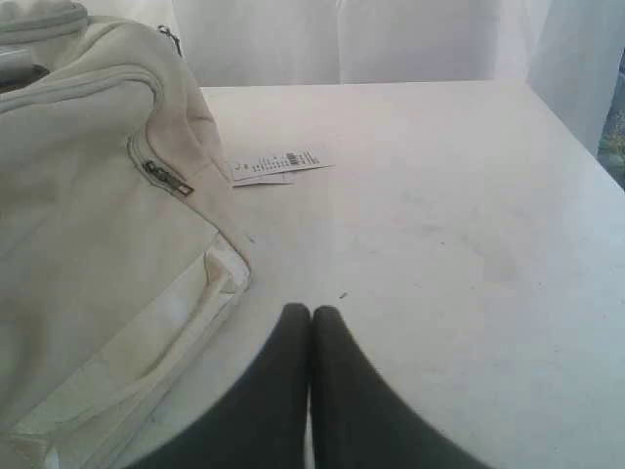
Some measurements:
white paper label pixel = (278, 164)
